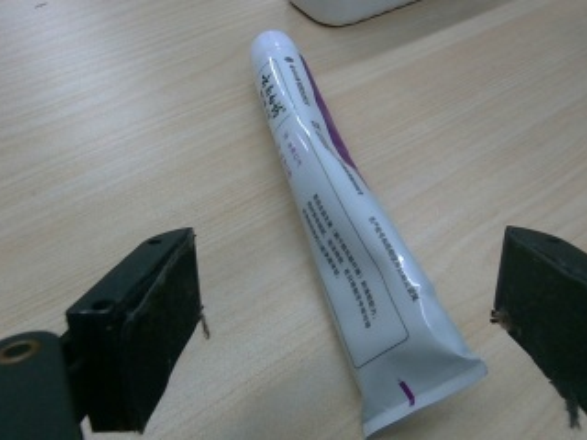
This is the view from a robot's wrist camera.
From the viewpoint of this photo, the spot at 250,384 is 0.137 meters away.
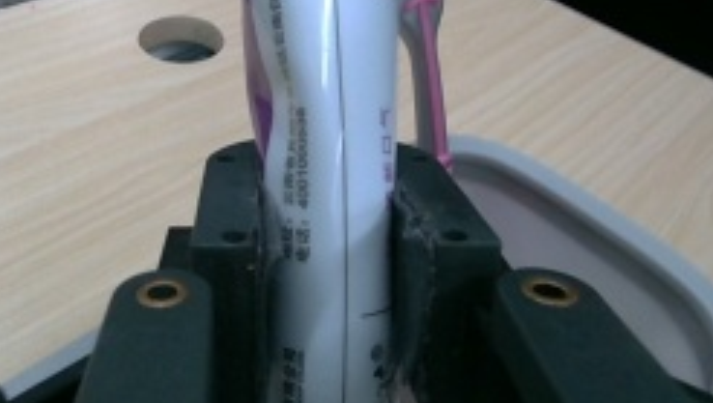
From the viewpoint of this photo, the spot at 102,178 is 0.268 meters away.
